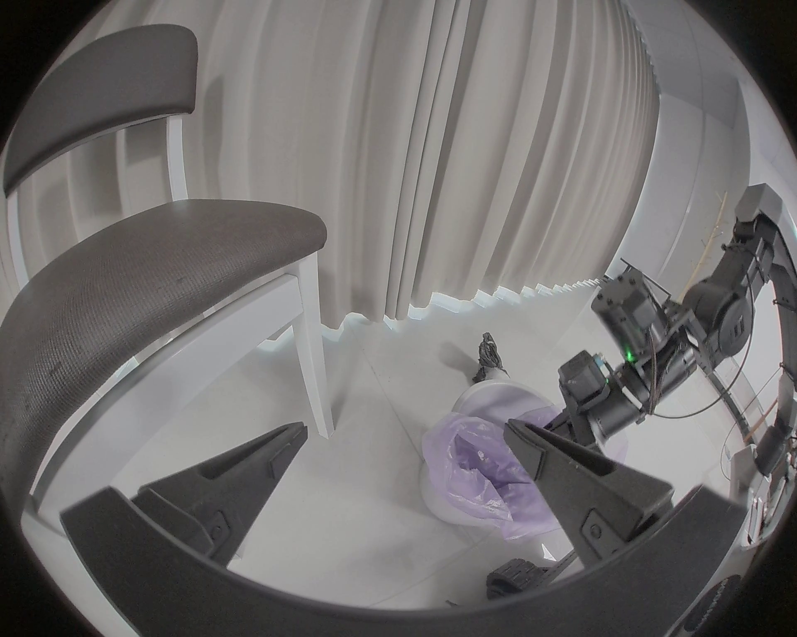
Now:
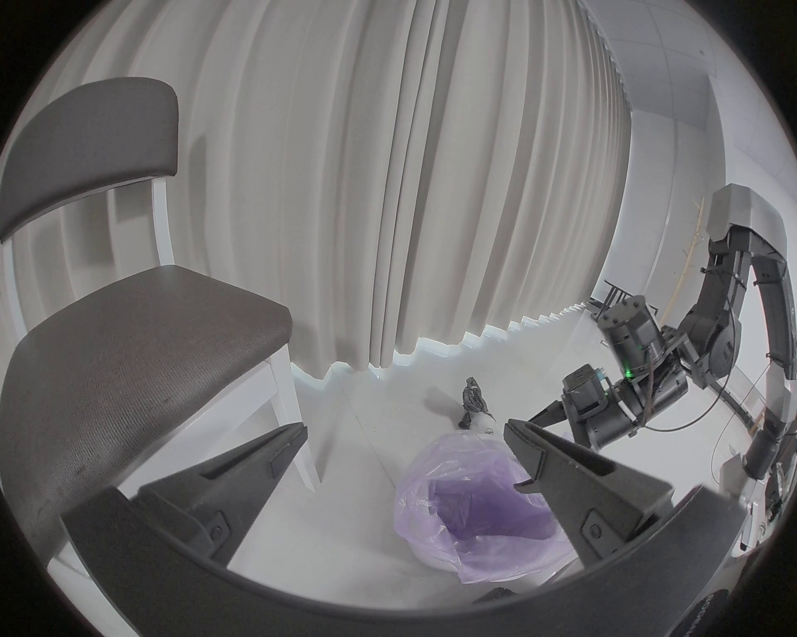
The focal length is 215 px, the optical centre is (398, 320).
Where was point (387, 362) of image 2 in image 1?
[403, 315]
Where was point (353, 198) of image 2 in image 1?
[376, 140]
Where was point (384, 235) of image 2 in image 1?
[408, 179]
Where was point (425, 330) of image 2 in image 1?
[439, 284]
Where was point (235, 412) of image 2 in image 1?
[257, 327]
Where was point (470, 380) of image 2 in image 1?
[486, 335]
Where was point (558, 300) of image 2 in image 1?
[573, 271]
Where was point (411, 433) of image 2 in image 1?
[425, 384]
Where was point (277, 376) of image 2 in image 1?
[303, 293]
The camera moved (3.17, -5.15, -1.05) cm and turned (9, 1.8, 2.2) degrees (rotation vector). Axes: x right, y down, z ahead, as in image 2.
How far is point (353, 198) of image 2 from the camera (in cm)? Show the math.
Same point in image 1: (376, 140)
Lens distortion: too large to triangulate
Depth ≈ 49.1 cm
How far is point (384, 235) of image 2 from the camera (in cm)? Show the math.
Same point in image 1: (408, 179)
Lens distortion: too large to triangulate
Depth ≈ 53.7 cm
